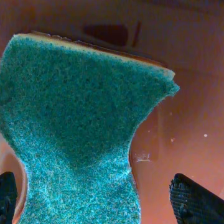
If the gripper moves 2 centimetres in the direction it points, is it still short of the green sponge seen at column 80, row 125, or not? no
